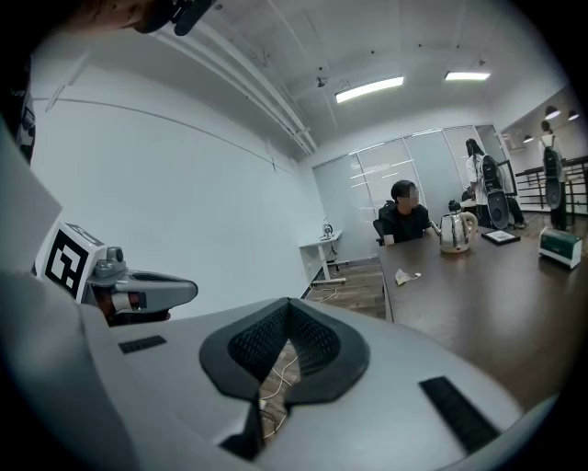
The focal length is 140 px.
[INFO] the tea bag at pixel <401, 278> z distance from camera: 1.4 ft.
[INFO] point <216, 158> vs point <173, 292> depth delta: 3.4 ft.
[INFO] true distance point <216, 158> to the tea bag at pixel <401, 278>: 5.4 ft.
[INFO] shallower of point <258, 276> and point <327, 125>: Point <258, 276>.
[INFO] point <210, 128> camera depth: 3.8 ft.
